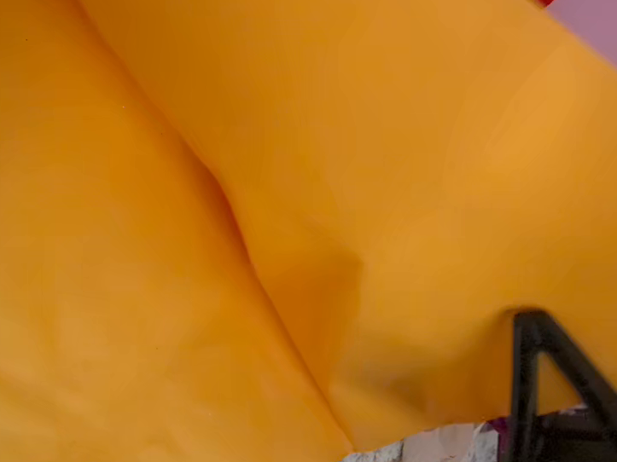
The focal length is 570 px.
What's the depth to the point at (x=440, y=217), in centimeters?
17.6 centimeters
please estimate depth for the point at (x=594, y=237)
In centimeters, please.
17.0 centimeters
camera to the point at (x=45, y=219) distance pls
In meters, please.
0.237 meters
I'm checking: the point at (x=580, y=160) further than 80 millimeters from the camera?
Yes
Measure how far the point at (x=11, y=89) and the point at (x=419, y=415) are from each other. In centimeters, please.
20.3 centimeters
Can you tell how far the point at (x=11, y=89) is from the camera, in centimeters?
21.9 centimeters
